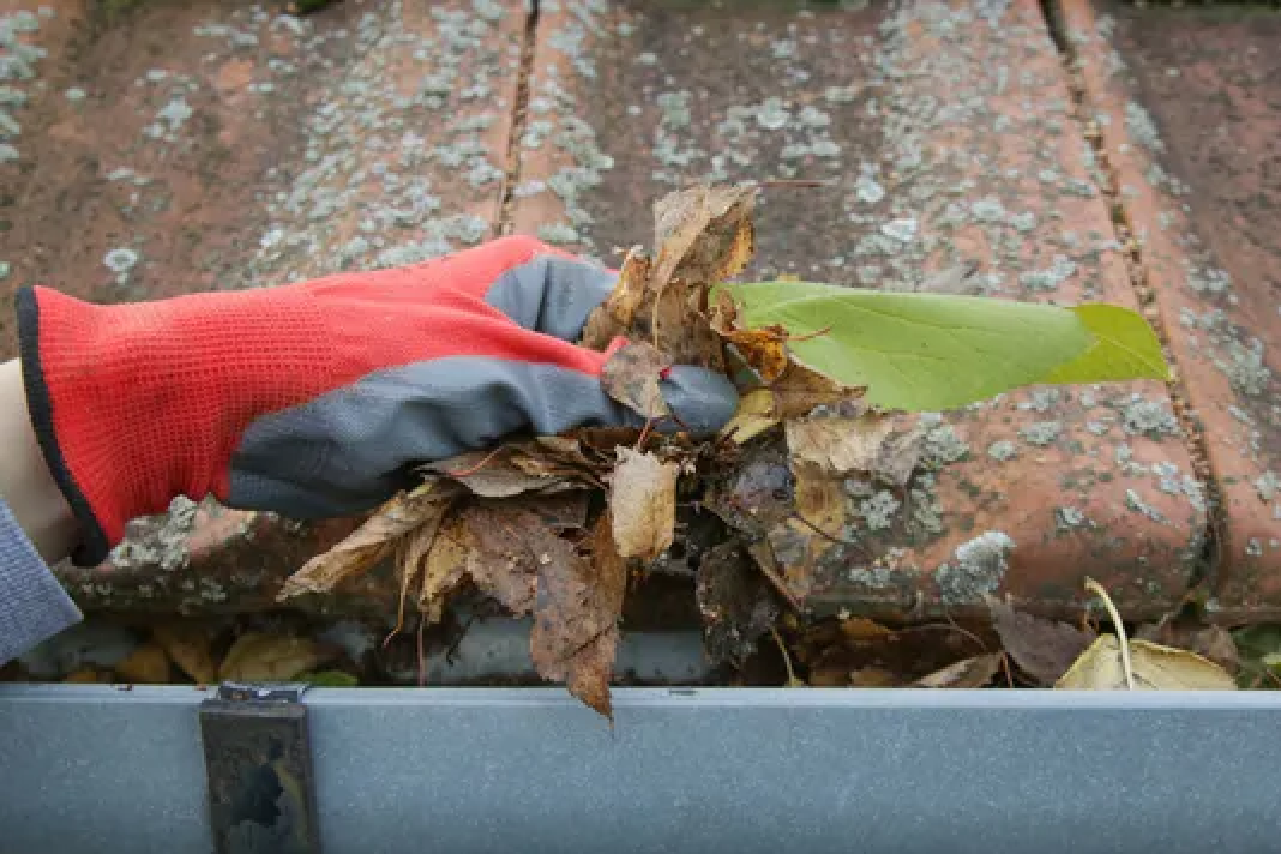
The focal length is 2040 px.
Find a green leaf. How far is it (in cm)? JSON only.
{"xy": [948, 341], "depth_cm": 62.0}
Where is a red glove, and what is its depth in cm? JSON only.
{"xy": [320, 382], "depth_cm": 60.0}
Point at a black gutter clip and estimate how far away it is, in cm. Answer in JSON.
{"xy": [267, 812], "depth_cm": 56.9}
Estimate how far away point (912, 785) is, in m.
0.561
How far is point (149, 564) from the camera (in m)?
0.648
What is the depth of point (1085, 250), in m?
0.738
